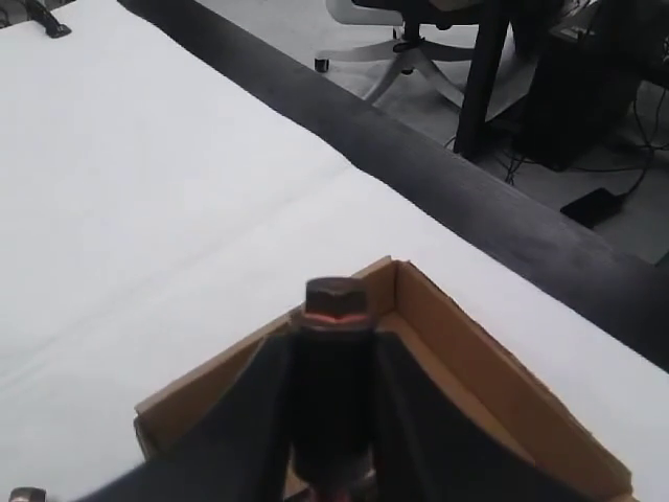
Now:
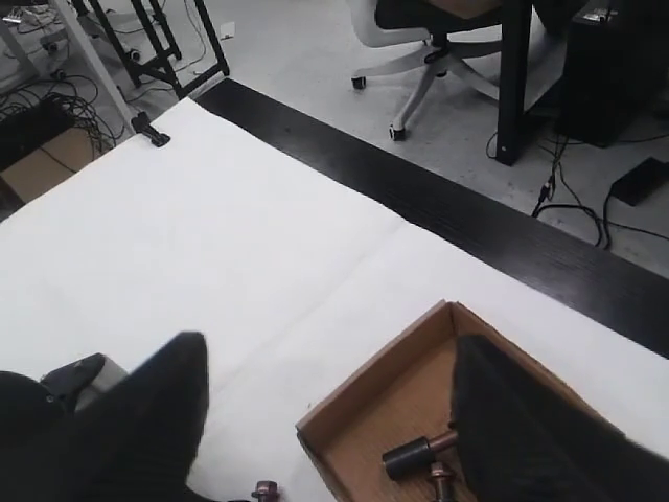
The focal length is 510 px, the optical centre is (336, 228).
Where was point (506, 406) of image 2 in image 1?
on the gripper
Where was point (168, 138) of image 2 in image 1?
[69, 31]
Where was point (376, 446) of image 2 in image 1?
hidden
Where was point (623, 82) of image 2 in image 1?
[587, 107]
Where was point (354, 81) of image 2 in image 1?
[317, 62]
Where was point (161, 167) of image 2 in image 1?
[52, 63]
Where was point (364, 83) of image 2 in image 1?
[326, 66]
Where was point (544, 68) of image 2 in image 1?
[510, 83]
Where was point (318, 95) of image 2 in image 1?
hidden
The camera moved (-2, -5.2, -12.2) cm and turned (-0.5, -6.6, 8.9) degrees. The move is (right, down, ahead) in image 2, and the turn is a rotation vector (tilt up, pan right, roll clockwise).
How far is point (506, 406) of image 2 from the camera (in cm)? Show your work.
In image 1: it moves with the camera, so can't triangulate
Depth by eye ≈ 9.1 cm
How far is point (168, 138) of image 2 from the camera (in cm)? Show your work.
In image 1: (69, 31)
Lens distortion: small
Without the rotation = (69, 31) rotated by (0.5, 6.6, -8.9) degrees = (113, 74)
Shift in y = 74 - 138 = -64 px
Pixels from centre = 74 - 228 = -154 px
Depth = (focal length · move down - pixels from centre · move ahead) / shift = (510 · (-5.2) - (-154) · (-12.2)) / (-64) = (-2652 - 1878.8) / (-64) = -4530.8 / (-64) = 70.8 cm
